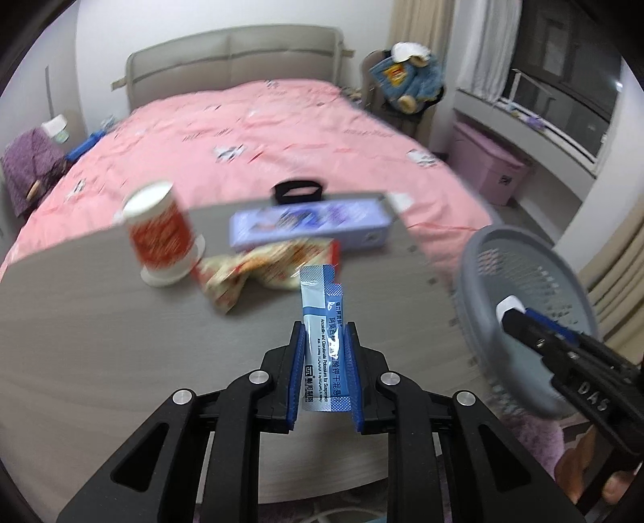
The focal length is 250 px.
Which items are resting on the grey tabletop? A cup, a snack wrapper, a purple box and a black ring-shaped object
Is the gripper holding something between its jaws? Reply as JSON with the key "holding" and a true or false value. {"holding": true}
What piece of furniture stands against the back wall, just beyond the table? A bed
From the camera, how far is the long purple box located at (x=310, y=227) in centimeters? Number only. 22
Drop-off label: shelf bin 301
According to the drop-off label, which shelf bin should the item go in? The item should go in shelf bin 301.
